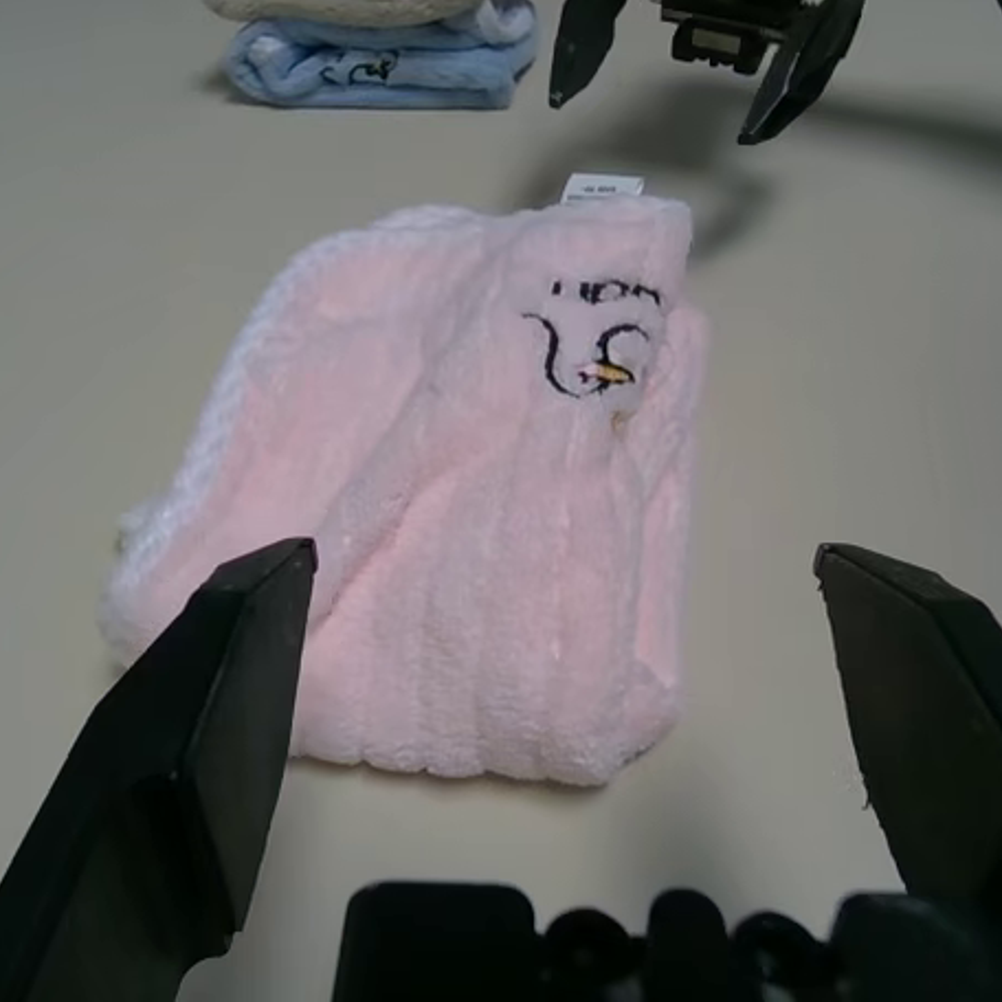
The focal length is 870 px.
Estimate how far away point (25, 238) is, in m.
0.36
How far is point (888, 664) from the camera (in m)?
0.10
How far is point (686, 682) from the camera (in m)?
0.19
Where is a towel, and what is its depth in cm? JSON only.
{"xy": [471, 519], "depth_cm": 19.1}
